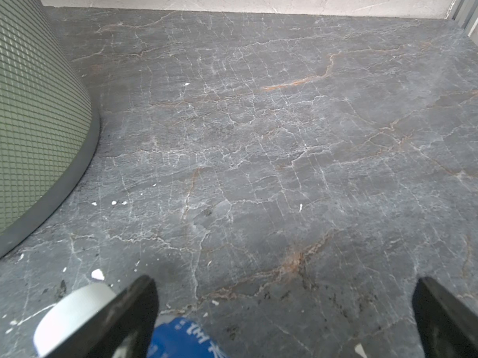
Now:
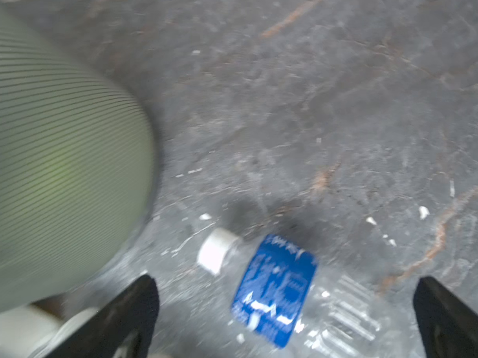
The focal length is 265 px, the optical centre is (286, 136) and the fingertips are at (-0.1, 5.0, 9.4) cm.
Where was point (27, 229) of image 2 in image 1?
out of view
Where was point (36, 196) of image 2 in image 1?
out of view
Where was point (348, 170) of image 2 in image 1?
[334, 258]
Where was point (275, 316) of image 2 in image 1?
out of view
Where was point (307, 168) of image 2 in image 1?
[277, 240]
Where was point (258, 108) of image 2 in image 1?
[233, 152]
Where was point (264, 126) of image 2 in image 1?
[234, 172]
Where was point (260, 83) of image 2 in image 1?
[246, 128]
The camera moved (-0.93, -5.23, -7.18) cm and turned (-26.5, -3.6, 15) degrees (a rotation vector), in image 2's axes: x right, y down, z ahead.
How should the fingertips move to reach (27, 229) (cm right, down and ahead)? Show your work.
In image 1: out of view, so can't triangulate
Depth by eye ≈ 16.3 cm
Right of the camera ≈ -16.0 cm
Down from the camera ≈ 5.4 cm
From the fingertips = (right, down, depth) - fingertips = (-16.0, 5.4, 16.3) - (-0.1, 5.0, 9.4) = (-15.9, 0.4, 6.9) cm
If I closed now, would that point be between the fingertips? no
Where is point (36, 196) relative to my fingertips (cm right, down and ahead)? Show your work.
In image 1: out of view, so can't triangulate
Depth by eye ≈ 16.3 cm
Right of the camera ≈ -15.4 cm
Down from the camera ≈ 3.5 cm
From the fingertips = (right, down, depth) - fingertips = (-15.4, 3.5, 16.3) - (-0.1, 5.0, 9.4) = (-15.3, -1.5, 6.9) cm
If I closed now, would that point be between the fingertips? no
